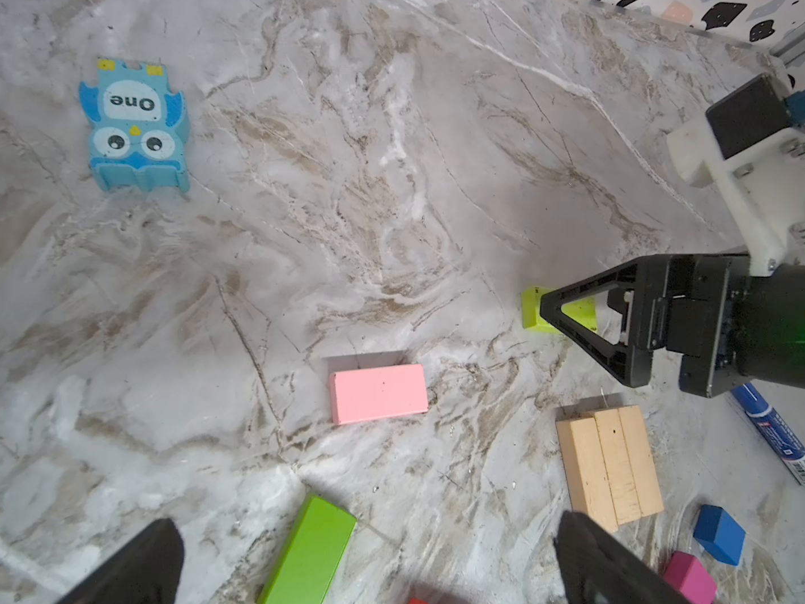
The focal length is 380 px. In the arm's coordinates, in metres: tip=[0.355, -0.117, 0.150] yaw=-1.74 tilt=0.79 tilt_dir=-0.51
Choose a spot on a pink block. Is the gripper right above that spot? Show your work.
Pink block: pixel (383, 392)
Where the gripper would land: (289, 483)
Gap right in the picture ≈ 0.053 m
Gap up in the picture ≈ 0.050 m
Picture right, in the arm's axes = (cos(yaw), sin(yaw)) = (cos(-1.74), sin(-1.74)) = (-0.168, -0.986)
Picture up, in the arm's axes = (-sin(yaw), cos(yaw)) = (0.986, -0.168)
Move = gap right · picture right + gap up · picture up = 0.053 · (-0.168, -0.986) + 0.050 · (0.986, -0.168) = (0.040, -0.061) m
New position = tip + move = (0.355, -0.117) + (0.040, -0.061) = (0.395, -0.178) m
Length of the move = √(0.040² + (-0.061)²) = 0.073 m
Lined up (within 0.02 m)? 0.073 ≥ 0.02, so no
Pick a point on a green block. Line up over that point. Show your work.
Green block: pixel (293, 595)
Where the gripper would land: (289, 483)
Gap right in the picture ≈ 0.002 m
Gap up in the picture ≈ -0.049 m
Picture right, in the arm's axes = (cos(yaw), sin(yaw)) = (cos(-1.74), sin(-1.74)) = (-0.168, -0.986)
Picture up, in the arm's axes = (-sin(yaw), cos(yaw)) = (0.986, -0.168)
Move = gap right · picture right + gap up · picture up = 0.002 · (-0.168, -0.986) + (-0.049) · (0.986, -0.168) = (-0.049, 0.006) m
New position = tip + move = (0.355, -0.117) + (-0.049, 0.006) = (0.306, -0.111) m
Length of the move = √((-0.049)² + 0.006²) = 0.049 m
Lined up already (within 0.02 m)? 0.049 ≥ 0.02, so no
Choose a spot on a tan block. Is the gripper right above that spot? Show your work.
Tan block: pixel (640, 457)
Where the gripper would land: (289, 483)
Gap right in the picture ≈ 0.265 m
Gap up in the picture ≈ 0.008 m
Picture right, in the arm's axes = (cos(yaw), sin(yaw)) = (cos(-1.74), sin(-1.74)) = (-0.168, -0.986)
Picture up, in the arm's axes = (-sin(yaw), cos(yaw)) = (0.986, -0.168)
Move = gap right · picture right + gap up · picture up = 0.265 · (-0.168, -0.986) + 0.008 · (0.986, -0.168) = (-0.037, -0.263) m
New position = tip + move = (0.355, -0.117) + (-0.037, -0.263) = (0.318, -0.380) m
Length of the move = √((-0.037)² + (-0.263)²) = 0.266 m
Lined up (within 0.02 m)? 0.266 ≥ 0.02, so no
